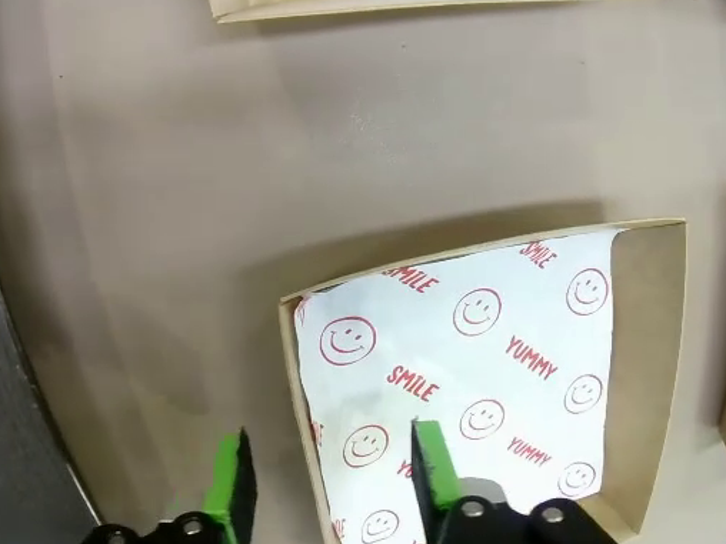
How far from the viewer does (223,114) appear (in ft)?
0.475

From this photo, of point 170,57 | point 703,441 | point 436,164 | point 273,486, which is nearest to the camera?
point 170,57

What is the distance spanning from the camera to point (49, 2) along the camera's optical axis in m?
0.124

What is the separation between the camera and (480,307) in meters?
0.177

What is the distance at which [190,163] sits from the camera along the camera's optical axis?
147 millimetres

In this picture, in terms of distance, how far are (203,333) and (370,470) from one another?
82 mm

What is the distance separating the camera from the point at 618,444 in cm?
19.9

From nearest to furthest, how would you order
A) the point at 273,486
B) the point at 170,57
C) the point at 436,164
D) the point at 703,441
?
the point at 170,57, the point at 436,164, the point at 273,486, the point at 703,441

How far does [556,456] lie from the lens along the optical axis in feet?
0.670

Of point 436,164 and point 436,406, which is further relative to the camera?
point 436,406

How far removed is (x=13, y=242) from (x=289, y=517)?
0.144 m

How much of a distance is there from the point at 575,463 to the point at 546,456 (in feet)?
0.060

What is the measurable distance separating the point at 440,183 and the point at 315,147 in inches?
1.64

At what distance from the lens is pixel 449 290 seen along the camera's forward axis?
0.169 metres

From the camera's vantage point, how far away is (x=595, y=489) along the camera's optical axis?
213 mm

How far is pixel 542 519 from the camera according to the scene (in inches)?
3.82

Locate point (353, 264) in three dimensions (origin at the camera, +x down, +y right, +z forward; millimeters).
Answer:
(-2, -3, 165)

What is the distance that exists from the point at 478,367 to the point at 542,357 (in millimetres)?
27

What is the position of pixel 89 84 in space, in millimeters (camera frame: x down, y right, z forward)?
(-57, -81, 134)

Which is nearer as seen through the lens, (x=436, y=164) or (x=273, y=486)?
(x=436, y=164)

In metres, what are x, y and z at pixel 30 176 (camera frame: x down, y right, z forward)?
(-0.031, -0.103, 0.137)

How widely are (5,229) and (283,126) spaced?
9.6 centimetres

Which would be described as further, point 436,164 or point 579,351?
point 579,351
